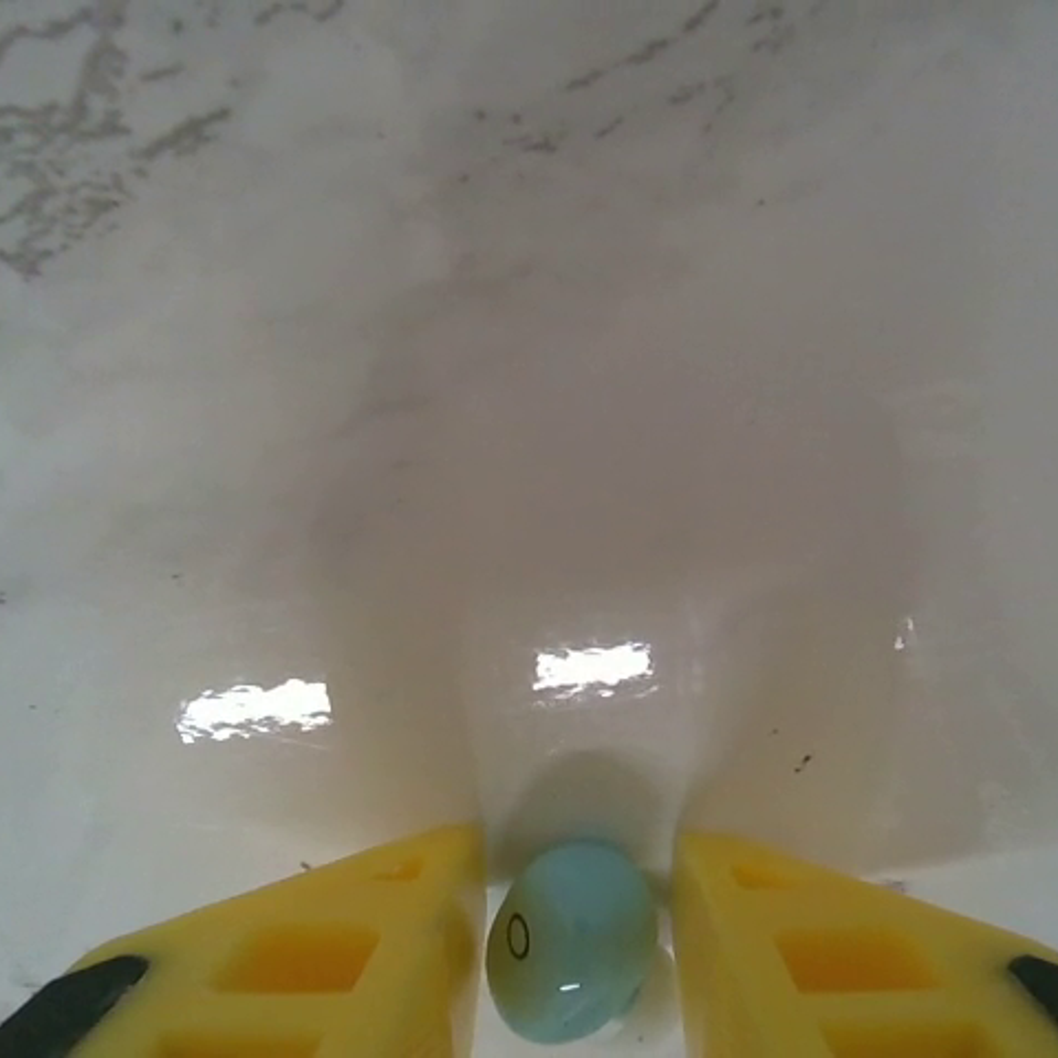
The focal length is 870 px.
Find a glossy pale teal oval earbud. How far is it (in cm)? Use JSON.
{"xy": [569, 937], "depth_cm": 8.4}
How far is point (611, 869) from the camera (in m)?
0.09
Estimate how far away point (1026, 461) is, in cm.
6.8
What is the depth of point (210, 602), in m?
0.08
